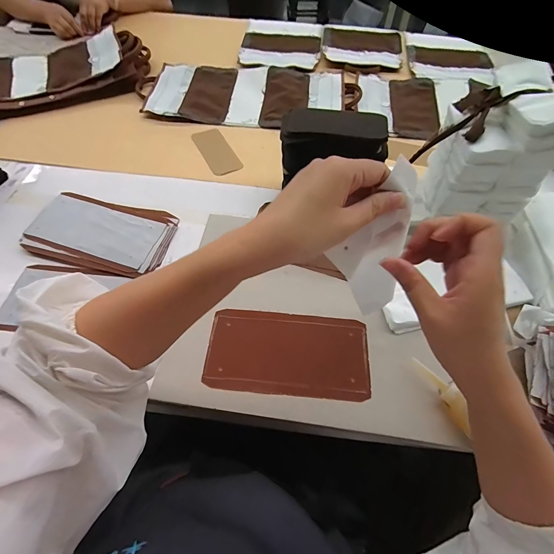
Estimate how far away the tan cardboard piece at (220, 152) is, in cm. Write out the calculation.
Edges: (202, 131), (230, 173)
Physical size ≈ 12.1 cm
Apparent size = √((230 - 202)² + (173 - 131)²) = 50 px
Focal length ≈ 300 px
Depth = focal length · physical size / apparent size = 300 · 12.1 / 50 = 72.6 cm
